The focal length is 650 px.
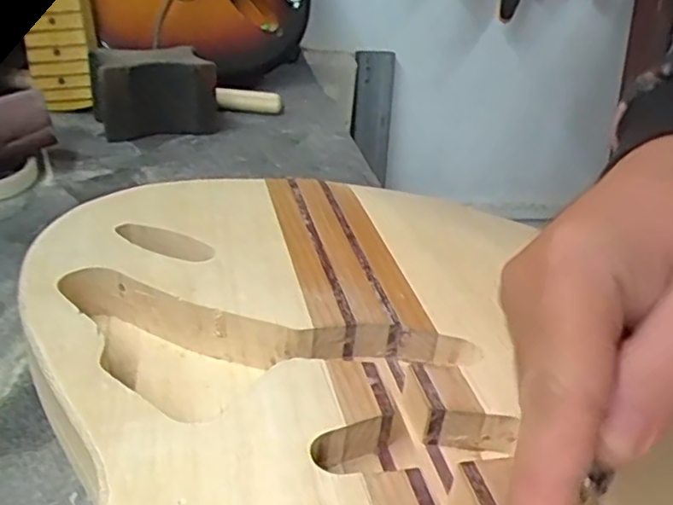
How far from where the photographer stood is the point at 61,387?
242mm

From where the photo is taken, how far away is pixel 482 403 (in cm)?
26.0

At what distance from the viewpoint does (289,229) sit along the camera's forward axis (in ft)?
1.218

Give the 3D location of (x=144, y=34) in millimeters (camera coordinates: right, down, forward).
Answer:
(-213, -242, 719)

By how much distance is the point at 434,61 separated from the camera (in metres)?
0.913

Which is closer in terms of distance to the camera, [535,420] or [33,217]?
[535,420]

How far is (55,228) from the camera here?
0.342 meters

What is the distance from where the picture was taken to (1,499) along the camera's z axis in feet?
0.813

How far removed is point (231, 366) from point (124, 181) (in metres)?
0.229

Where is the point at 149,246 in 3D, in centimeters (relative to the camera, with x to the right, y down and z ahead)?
(-10.0, -0.3, 34.7)

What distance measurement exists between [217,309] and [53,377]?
0.249 feet

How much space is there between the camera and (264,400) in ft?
0.824

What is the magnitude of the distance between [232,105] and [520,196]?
584 mm

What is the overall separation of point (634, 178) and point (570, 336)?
0.083m

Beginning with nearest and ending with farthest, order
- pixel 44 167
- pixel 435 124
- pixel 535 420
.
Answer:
pixel 535 420
pixel 44 167
pixel 435 124

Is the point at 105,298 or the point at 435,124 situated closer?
the point at 105,298

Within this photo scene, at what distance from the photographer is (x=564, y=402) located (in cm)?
18.2

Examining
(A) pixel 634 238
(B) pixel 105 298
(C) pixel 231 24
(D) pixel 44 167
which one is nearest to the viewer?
(A) pixel 634 238

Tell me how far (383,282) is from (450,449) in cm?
9.6

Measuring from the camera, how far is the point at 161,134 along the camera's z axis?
547 mm

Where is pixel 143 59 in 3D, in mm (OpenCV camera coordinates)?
(-155, -156, 521)

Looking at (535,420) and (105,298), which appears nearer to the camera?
(535,420)

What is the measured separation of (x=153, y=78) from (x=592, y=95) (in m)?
0.718
